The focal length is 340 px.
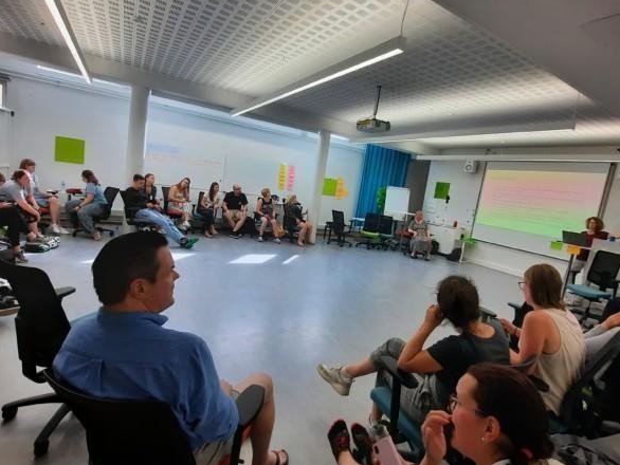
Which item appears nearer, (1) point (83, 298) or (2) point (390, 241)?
(1) point (83, 298)

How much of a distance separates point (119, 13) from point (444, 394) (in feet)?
15.1

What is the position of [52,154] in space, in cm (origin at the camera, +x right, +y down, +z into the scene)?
(-492, -148, 675)

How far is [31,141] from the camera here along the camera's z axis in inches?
259

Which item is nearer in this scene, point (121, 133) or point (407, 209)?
point (121, 133)

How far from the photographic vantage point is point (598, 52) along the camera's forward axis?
7.10ft

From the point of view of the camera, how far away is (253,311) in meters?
3.56

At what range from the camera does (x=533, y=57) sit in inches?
94.5

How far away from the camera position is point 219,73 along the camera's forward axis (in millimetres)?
5459

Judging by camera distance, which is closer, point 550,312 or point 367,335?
point 550,312

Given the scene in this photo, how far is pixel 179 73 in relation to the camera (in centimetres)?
577

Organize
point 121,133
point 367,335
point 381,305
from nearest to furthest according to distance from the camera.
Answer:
point 367,335 < point 381,305 < point 121,133

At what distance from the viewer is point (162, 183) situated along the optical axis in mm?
7675

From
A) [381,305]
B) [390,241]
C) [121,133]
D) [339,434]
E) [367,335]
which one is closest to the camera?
[339,434]

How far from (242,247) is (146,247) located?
557 cm

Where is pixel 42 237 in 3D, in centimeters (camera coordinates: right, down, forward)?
(-380, 7, 503)

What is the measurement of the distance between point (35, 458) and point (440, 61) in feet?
15.1

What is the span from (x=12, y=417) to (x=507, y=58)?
15.9 ft

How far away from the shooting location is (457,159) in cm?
844

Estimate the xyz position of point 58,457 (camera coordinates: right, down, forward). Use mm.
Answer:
(-1171, 1055, 1638)

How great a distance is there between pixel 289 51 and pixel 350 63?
3.58ft

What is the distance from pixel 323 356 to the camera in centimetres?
282

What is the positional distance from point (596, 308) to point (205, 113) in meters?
8.27
